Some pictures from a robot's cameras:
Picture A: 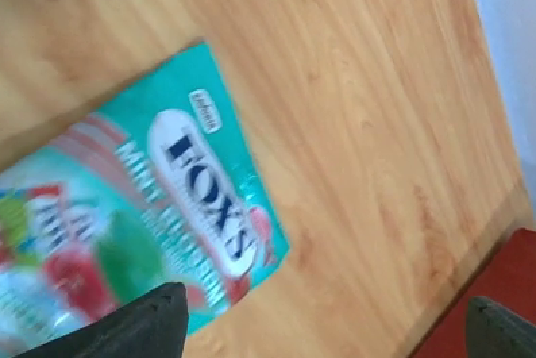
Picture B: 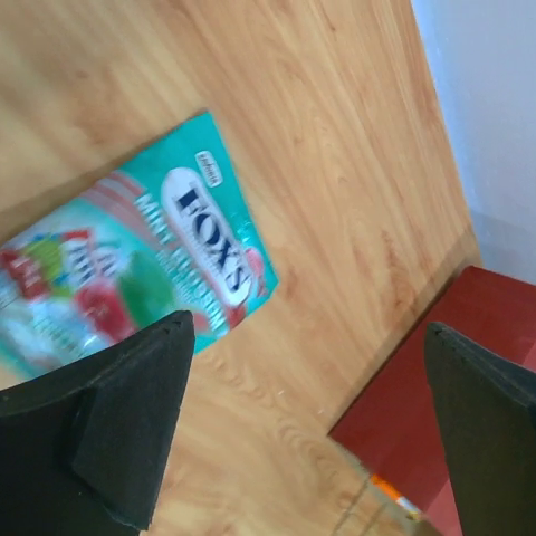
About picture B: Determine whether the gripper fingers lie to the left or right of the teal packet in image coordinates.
right

